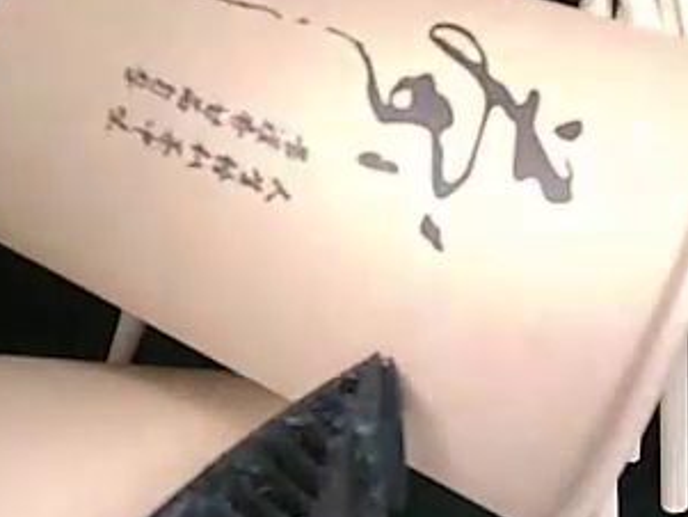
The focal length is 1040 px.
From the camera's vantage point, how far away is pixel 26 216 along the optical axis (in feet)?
0.533

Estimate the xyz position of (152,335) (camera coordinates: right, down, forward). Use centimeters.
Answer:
(-3.4, 1.4, 18.9)

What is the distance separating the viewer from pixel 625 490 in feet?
0.654

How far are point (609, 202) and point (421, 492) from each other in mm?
89

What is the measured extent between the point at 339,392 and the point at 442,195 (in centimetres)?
2.9

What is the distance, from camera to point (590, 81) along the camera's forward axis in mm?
132

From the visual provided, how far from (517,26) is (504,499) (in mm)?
64

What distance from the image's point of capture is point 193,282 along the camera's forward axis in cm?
15.1

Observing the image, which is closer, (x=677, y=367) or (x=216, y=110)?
(x=216, y=110)

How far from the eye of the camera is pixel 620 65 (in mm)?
133

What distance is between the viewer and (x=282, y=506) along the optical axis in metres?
0.109

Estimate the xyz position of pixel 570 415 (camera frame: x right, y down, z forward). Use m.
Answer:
(0.029, 0.020, 0.131)

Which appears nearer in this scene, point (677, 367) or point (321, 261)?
point (321, 261)

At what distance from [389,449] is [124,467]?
3.9 cm

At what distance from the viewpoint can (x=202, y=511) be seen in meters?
0.106

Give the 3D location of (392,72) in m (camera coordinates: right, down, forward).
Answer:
(0.006, -0.025, 0.137)

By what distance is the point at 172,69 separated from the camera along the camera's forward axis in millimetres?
145

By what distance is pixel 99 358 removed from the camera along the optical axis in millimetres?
190

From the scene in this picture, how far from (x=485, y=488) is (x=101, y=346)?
3.13 inches

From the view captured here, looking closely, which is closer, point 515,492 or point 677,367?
point 515,492
